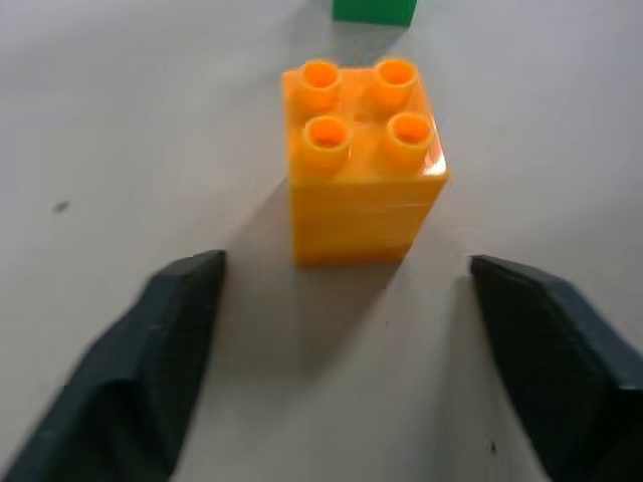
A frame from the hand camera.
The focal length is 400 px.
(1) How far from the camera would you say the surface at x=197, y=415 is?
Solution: 8.5 centimeters
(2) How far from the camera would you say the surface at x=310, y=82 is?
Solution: 8.1 centimeters
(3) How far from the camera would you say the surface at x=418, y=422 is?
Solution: 8.6 centimeters
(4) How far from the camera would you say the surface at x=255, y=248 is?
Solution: 10.7 centimeters
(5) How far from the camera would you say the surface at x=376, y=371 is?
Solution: 9.1 centimeters
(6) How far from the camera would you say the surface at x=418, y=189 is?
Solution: 7.7 centimeters
